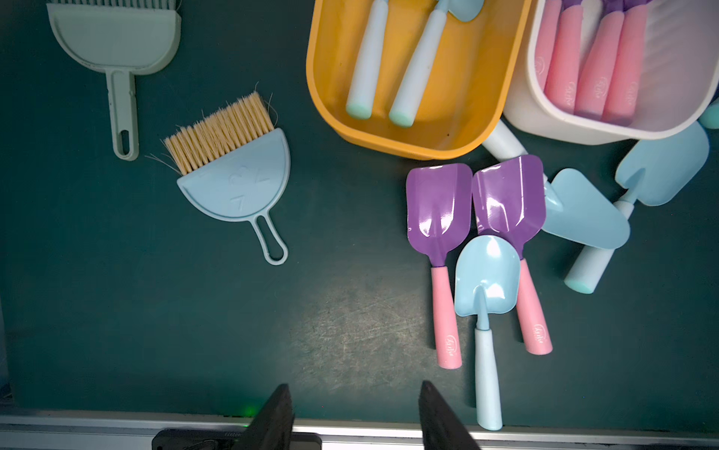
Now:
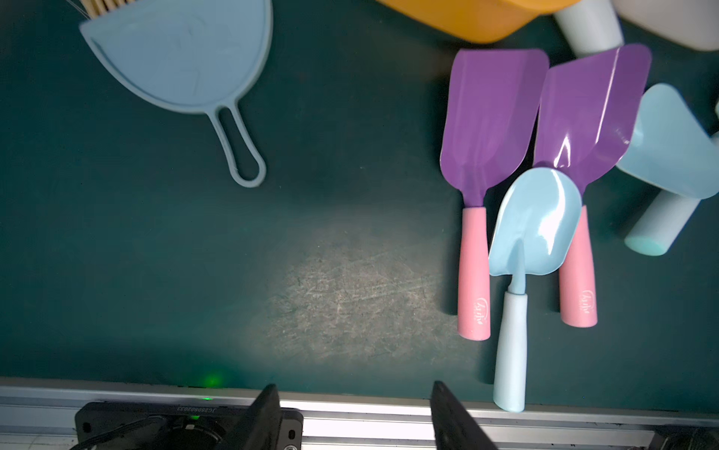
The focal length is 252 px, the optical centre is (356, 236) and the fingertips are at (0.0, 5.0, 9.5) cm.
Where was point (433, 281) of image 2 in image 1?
[416, 323]
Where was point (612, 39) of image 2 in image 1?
[516, 150]
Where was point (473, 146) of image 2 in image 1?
[431, 224]
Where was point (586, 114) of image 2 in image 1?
[511, 197]
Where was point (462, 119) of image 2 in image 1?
[419, 208]
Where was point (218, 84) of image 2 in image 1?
[257, 203]
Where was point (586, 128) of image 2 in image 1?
[514, 206]
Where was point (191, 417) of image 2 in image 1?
[235, 441]
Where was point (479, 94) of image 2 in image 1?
[428, 193]
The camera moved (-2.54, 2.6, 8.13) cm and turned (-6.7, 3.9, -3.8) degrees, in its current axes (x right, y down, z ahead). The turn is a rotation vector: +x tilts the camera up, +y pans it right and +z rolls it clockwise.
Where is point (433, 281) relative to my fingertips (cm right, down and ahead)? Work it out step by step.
In image 1: (416, 323)
Lens distortion: small
With the camera's turn undone = (416, 323) rotated by (6.7, -3.9, 3.8) degrees = (392, 293)
Parallax in x = 392 - 433 = -41 px
Pixels from centre = 392 - 356 = 36 px
Depth = (focal length * move right - pixels from centre * move ahead) / parallax = (252 * (-2.54) - 36 * 8.13) / (-41) = (-640.08 - 292.68) / (-41) = -932.76 / (-41) = 22.8 cm
Right of the camera: about 7.0 cm
Down from the camera: about 3.8 cm
From the fingertips = (right, down, depth) - fingertips = (7.0, 3.8, 22.8) - (0.0, 5.0, 9.5) = (7.0, -1.2, 13.3) cm
Between the fingers? no
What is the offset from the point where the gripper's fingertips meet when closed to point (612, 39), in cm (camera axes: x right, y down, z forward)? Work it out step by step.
In image 1: (516, 150)
Lens distortion: small
With the camera's turn undone = (516, 150) rotated by (6.7, -3.9, 3.8) degrees = (506, 131)
Parallax in x = 506 - 612 = -106 px
Pixels from centre = 506 - 356 = 150 px
Depth = (focal length * move right - pixels from centre * move ahead) / parallax = (252 * (-2.54) - 150 * 8.13) / (-106) = (-640.08 - 1219.5) / (-106) = -1859.58 / (-106) = 17.5 cm
Right of the camera: about 17.8 cm
Down from the camera: about -12.9 cm
From the fingertips = (right, down, depth) - fingertips = (17.8, -12.9, 17.5) - (0.0, 5.0, 9.5) = (17.8, -17.9, 8.0) cm
Between the fingers? no
